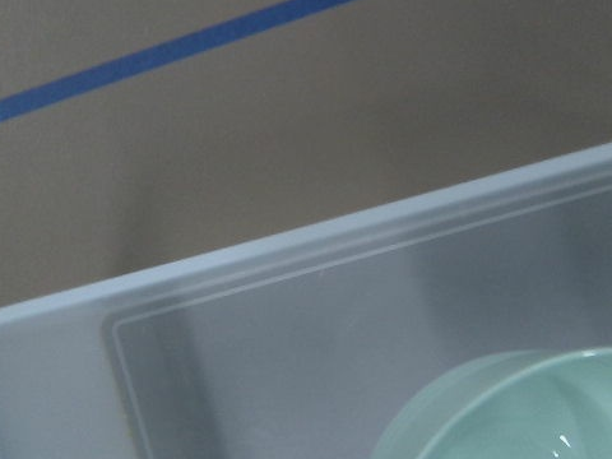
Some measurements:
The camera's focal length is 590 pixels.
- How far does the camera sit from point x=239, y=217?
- around 27.7 centimeters
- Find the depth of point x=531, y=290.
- around 27.0 centimeters
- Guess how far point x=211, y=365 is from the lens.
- around 27.5 centimeters
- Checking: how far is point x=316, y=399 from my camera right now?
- around 27.2 centimeters
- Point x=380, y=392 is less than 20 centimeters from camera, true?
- no
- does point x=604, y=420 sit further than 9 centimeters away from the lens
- yes
